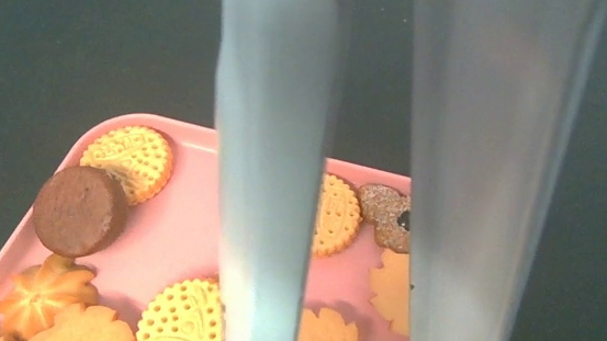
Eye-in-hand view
<question>Is the dark brown cookie @ x=79, y=206 narrower than a width of 3 inches? True or false?</question>
<answer>true</answer>
<question>Down or up in the picture: which way must the dark brown cookie @ x=79, y=206 go to end up at the orange cookie @ x=132, y=151?</question>
<answer>up</answer>
<question>Considering the location of the tray @ x=164, y=251, what displacement along the camera's left/right, up/down and forward/back would the orange cookie @ x=132, y=151 need to reach it? In inches, please.</question>
<answer>right 0.9, then down 2.0, then back 0.7</answer>
